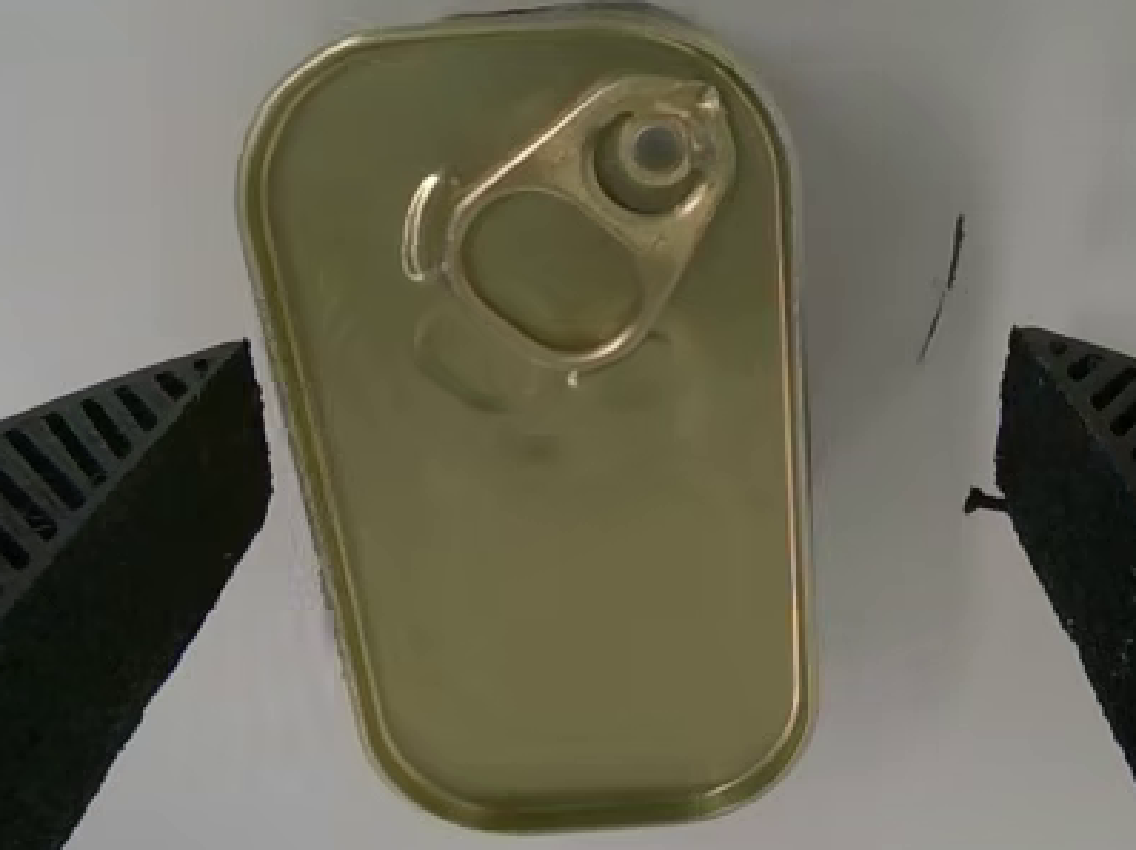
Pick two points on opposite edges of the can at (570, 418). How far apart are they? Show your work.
Physical size ≈ 5.7 cm
Opposite edges: (291, 445), (802, 397)
Size in the image = √((802 − 291)² + (445 − 397)²) = 513 px
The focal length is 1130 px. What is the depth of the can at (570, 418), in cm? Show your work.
Distance = focal length × physical size / size in the image = 1130 × 5.7 / 513 = 12.6 cm
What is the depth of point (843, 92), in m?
0.16
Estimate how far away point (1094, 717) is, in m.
0.20
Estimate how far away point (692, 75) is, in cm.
11.0
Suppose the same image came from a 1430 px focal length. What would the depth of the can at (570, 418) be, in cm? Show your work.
Distance = focal length × physical size / size in the image = 1430 × 5.7 / 513 = 15.9 cm
